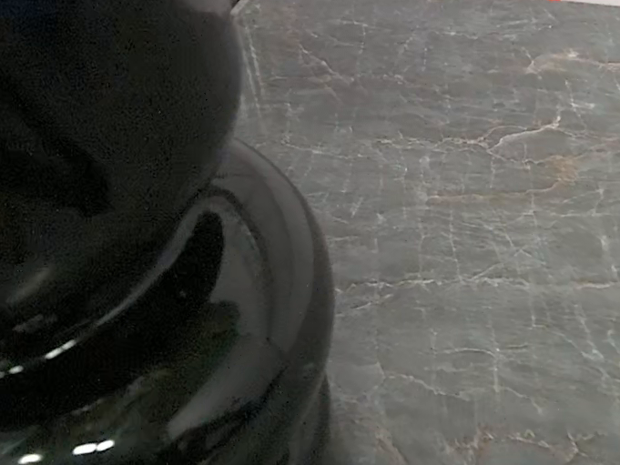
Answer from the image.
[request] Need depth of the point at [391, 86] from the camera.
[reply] ~0.336 m.
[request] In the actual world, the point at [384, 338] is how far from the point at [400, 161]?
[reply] ~0.097 m.
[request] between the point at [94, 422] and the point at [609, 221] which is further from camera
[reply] The point at [609, 221].
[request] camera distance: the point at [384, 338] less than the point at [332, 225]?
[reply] Yep.
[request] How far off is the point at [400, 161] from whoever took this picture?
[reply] ~0.294 m.
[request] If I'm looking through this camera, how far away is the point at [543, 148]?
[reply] ~0.285 m.
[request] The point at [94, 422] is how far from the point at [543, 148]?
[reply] ~0.242 m.
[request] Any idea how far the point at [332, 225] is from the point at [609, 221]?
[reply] ~0.120 m.
